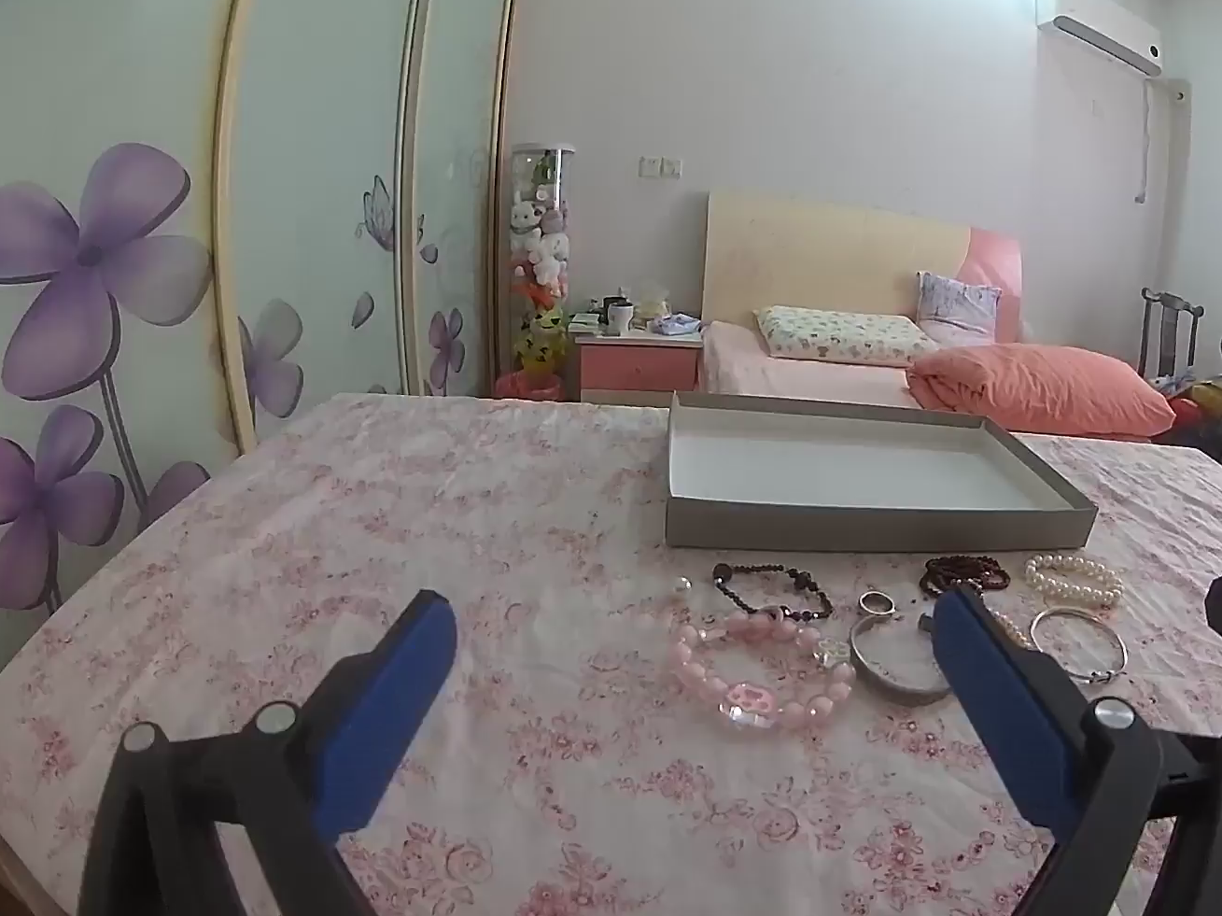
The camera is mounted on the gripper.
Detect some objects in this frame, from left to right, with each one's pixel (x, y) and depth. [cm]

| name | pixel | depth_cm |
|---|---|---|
| pink nightstand | [644, 369] | 209.6 |
| pink bead bracelet | [742, 704] | 23.0 |
| gray rectangular box | [765, 473] | 45.1 |
| green patterned pillow | [788, 332] | 196.6 |
| silver ring | [870, 675] | 24.9 |
| coral pink blanket | [1048, 389] | 124.7 |
| white pearl bracelet | [1107, 594] | 30.0 |

